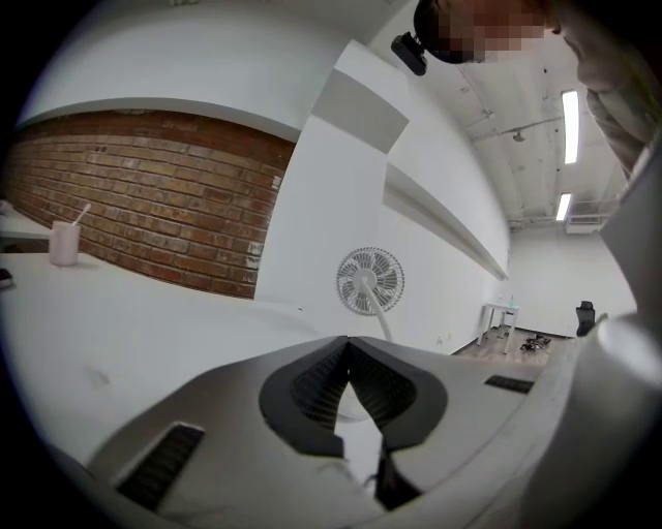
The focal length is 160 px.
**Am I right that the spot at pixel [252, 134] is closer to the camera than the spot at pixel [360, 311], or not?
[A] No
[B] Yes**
A

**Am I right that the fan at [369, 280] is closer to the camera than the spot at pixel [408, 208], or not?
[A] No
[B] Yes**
B

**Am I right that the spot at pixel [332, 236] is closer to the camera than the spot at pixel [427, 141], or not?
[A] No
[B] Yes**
B

